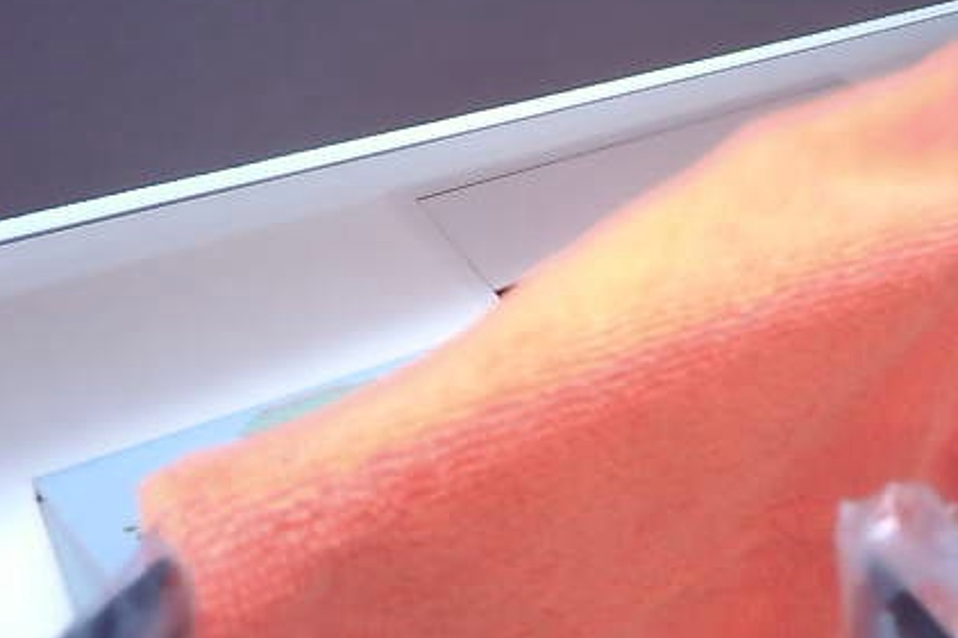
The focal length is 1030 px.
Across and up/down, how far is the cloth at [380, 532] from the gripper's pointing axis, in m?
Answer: left: 0.026, down: 0.041
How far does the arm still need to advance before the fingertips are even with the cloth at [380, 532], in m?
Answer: 0.045
